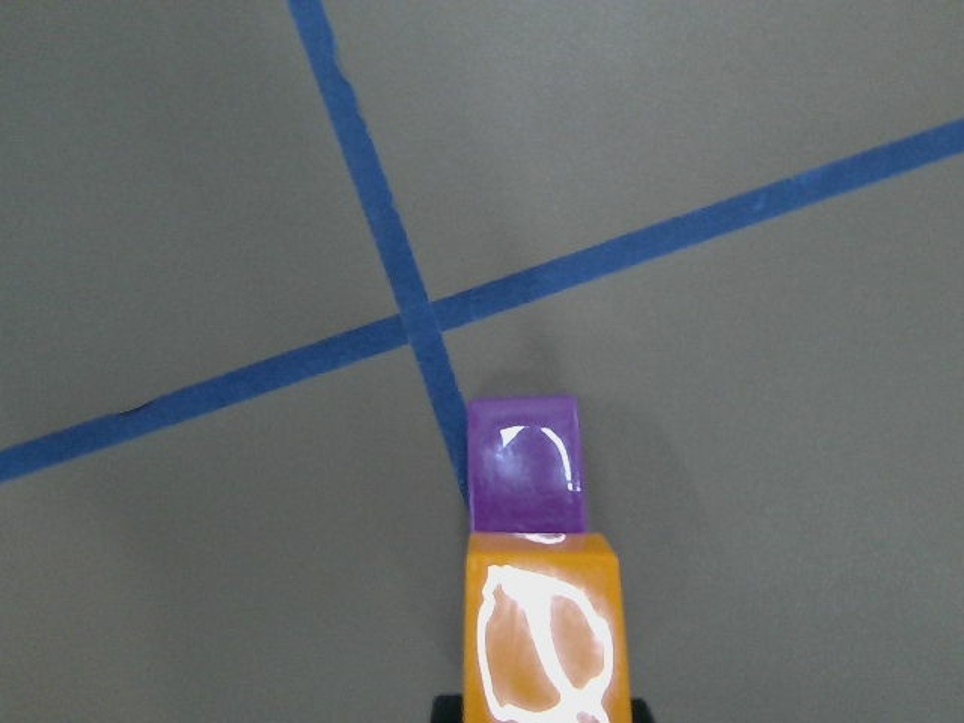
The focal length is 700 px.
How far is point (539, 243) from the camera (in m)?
0.215
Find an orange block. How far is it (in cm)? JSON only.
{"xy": [544, 594], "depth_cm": 14.8}
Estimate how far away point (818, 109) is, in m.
0.210
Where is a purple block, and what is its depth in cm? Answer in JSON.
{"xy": [523, 437], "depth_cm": 18.8}
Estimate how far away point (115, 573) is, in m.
0.223
